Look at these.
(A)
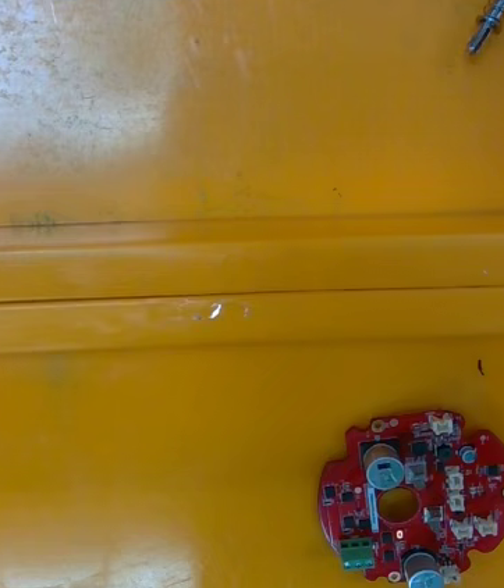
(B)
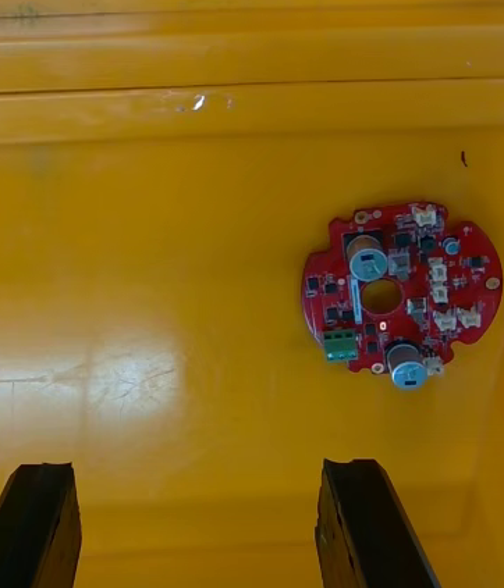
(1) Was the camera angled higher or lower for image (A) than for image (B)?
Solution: higher
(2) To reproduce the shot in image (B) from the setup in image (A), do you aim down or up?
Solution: down
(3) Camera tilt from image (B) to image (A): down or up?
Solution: up
